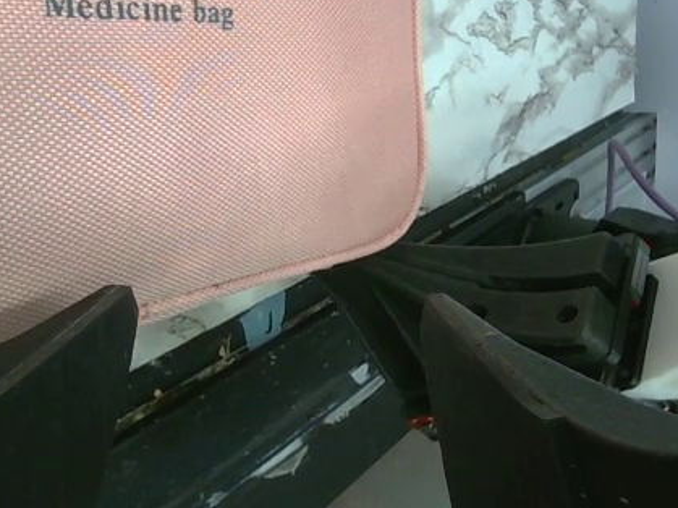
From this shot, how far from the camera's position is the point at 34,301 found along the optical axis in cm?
14.7

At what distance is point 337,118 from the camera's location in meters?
0.217

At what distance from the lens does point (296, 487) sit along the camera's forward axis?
1.247 feet

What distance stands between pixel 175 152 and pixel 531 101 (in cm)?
42.4

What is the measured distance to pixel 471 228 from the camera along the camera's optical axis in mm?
487

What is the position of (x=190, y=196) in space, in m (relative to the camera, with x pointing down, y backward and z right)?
(-0.016, -0.174, -0.042)

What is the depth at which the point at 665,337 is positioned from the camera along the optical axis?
21.4 centimetres

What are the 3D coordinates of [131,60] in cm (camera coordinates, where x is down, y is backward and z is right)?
(-4.9, -15.4, -5.2)

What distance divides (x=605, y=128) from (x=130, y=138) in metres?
0.607

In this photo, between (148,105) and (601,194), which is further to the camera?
(601,194)

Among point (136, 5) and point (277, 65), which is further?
point (277, 65)

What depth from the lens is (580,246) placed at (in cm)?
23.6

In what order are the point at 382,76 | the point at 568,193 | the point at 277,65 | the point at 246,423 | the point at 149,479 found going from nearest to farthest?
the point at 277,65 → the point at 382,76 → the point at 149,479 → the point at 246,423 → the point at 568,193

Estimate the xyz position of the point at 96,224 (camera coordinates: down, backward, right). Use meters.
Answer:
(-0.007, -0.154, -0.061)

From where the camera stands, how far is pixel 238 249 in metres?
0.193

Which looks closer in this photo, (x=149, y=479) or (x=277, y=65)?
(x=277, y=65)

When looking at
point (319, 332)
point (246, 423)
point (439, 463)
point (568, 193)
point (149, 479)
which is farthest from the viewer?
point (568, 193)

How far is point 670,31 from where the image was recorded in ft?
2.253

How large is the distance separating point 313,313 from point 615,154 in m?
0.442

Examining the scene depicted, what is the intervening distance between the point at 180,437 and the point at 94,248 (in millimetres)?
186

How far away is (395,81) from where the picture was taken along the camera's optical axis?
23.8 centimetres

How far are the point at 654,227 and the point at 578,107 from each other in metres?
0.184

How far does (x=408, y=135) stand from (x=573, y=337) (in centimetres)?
9.6
